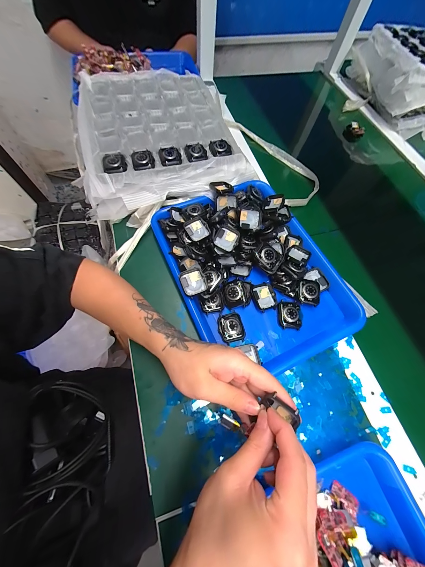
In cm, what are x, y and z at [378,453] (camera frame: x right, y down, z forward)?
(20.1, 20.6, 25.1)

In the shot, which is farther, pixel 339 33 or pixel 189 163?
pixel 339 33

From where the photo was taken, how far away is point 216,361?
20.6cm

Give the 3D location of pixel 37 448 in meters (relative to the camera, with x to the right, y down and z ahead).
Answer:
(-0.241, 0.226, 0.285)

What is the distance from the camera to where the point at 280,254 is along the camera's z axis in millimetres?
358

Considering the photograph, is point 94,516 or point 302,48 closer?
point 94,516

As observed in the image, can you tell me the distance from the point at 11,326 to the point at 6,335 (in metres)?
0.013

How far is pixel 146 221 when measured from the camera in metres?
0.380

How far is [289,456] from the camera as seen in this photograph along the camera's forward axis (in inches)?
6.15

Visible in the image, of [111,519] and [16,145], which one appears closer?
[111,519]

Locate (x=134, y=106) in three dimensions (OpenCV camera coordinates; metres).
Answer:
(-0.172, -0.388, 0.456)

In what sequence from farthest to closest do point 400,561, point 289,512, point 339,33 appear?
point 339,33, point 400,561, point 289,512

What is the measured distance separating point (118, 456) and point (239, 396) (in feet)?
0.979

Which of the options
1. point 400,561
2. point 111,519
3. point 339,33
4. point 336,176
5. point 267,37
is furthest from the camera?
point 336,176

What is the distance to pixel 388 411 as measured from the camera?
0.295m

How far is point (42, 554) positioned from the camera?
271mm

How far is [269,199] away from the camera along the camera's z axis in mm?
406

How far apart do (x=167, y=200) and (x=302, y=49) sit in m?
1.352

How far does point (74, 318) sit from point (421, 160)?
117.7 cm

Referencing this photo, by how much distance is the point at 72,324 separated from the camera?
803 millimetres

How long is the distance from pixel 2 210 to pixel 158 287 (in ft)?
4.270

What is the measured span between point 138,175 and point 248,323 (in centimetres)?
31.5

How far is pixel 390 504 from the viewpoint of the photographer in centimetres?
24.8
